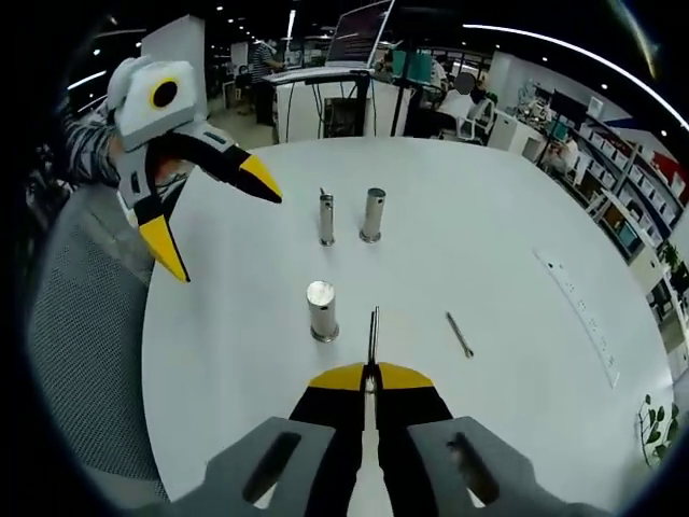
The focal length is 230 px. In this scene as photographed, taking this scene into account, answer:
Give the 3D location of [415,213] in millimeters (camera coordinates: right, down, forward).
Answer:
(83, -72, 319)

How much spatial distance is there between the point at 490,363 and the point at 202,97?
466.1 cm

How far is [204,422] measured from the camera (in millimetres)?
123

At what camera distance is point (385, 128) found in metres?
1.758

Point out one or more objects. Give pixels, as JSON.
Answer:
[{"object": "held cotter", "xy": [373, 322]}]

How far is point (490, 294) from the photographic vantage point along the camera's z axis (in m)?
0.239

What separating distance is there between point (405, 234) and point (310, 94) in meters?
1.826

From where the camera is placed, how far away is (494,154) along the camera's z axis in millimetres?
608

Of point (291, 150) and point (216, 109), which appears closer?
point (291, 150)

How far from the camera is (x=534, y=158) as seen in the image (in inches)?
97.45

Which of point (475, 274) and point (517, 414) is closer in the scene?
point (517, 414)

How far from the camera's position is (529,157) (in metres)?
2.484

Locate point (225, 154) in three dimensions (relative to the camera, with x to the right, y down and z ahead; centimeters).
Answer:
(-10.9, -8.9, 14.8)

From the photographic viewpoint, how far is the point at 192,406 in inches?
5.08

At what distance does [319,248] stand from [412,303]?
121mm

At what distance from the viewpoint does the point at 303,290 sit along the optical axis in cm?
22.2

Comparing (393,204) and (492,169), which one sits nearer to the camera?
(393,204)

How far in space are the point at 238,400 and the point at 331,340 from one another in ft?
0.327
